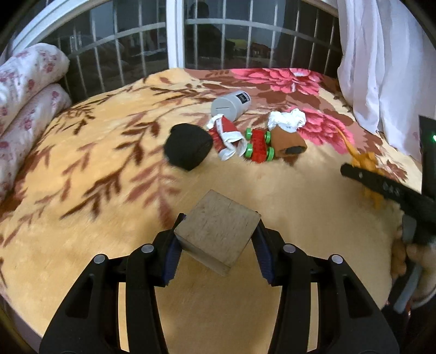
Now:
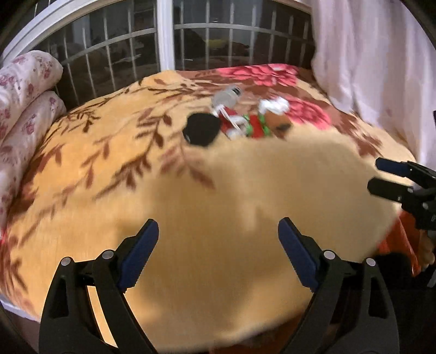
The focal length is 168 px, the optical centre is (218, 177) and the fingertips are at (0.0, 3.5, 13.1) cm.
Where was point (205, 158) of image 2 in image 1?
[182, 186]
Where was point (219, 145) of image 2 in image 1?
[206, 169]
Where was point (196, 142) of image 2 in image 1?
[176, 163]
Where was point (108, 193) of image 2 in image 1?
[74, 214]
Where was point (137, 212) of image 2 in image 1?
[91, 246]
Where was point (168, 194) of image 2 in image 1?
[126, 229]
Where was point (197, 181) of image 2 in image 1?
[162, 217]
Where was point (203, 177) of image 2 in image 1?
[170, 212]
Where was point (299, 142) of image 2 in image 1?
[312, 169]
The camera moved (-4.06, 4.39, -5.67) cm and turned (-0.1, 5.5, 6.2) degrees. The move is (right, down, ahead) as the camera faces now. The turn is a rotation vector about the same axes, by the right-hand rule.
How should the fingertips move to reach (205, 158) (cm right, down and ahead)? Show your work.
Same point in image 1: (182, 186)
Lens distortion: small
With the camera's turn undone = (182, 186) rotated by (0.1, -5.5, -6.2) degrees = (166, 191)
Disparity in x = 166 − 205 = -39 px
Pixels from centre = 166 − 218 = -52 px
Depth = (focal length × move right − pixels from centre × move ahead) ÷ disparity = (168 × (-4.06) − (-52) × (-5.67)) ÷ (-39) = (-682.08 − 294.84) ÷ (-39) = -976.92 ÷ (-39) = 25.0 cm
Right of the camera = (x − centre x) × depth ÷ focal length = (205 − 218) × 25.0 ÷ 168 = -1.9 cm
Down from the camera = (y − centre y) × depth ÷ focal length = (158 − 177) × 25.0 ÷ 168 = -2.8 cm
Offset = (right, down, depth) − fingertips = (-1.9, -2.8, 25.0) − (0.0, 3.5, 13.1) = (-1.9, -6.3, 11.9) cm
If I closed now, would that point be between the fingertips? no
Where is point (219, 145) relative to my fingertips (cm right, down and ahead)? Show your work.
Same point in image 1: (206, 169)
Lens distortion: small
With the camera's turn undone = (206, 169) rotated by (0.1, -5.5, -6.2) degrees = (189, 171)
Disparity in x = 189 − 219 = -30 px
Pixels from centre = 189 − 218 = -29 px
Depth = (focal length × move right − pixels from centre × move ahead) ÷ disparity = (168 × (-4.06) − (-29) × (-5.67)) ÷ (-30) = (-682.08 − 164.43) ÷ (-30) = -846.51 ÷ (-30) = 28.2 cm
Right of the camera = (x − centre x) × depth ÷ focal length = (219 − 218) × 28.2 ÷ 168 = 0.2 cm
Down from the camera = (y − centre y) × depth ÷ focal length = (145 − 177) × 28.2 ÷ 168 = -5.4 cm
Offset = (right, down, depth) − fingertips = (0.2, -5.4, 28.2) − (0.0, 3.5, 13.1) = (0.2, -8.9, 15.1) cm
If I closed now, would that point be between the fingertips? no
